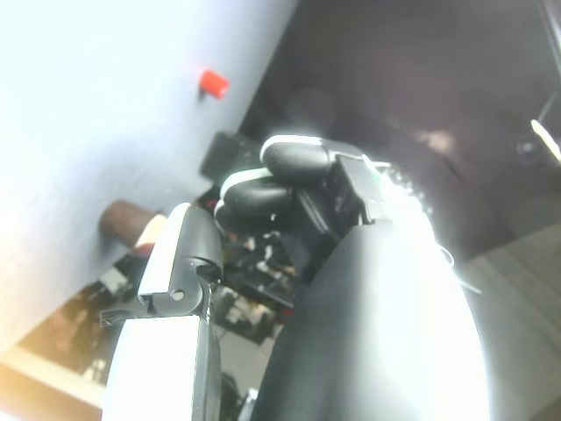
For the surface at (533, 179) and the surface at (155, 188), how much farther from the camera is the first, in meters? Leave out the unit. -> 0.324
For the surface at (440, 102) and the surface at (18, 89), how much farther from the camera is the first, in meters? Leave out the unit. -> 0.548
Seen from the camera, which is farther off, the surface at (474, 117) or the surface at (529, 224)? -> surface at (529, 224)
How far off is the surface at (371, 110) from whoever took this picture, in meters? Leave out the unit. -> 0.763
